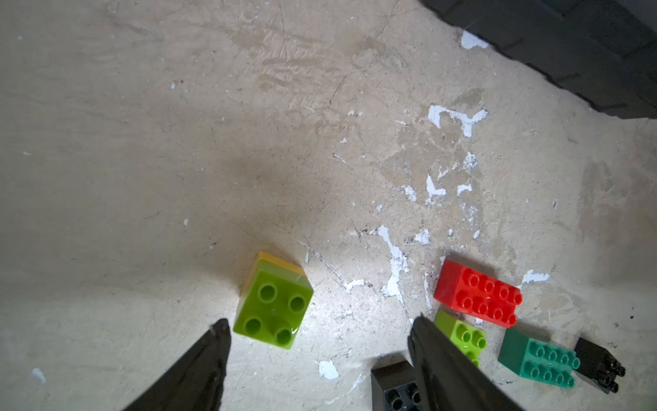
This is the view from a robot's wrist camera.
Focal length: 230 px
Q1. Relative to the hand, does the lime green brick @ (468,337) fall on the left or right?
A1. right

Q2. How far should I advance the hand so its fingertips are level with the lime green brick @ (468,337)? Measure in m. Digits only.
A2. 0.047

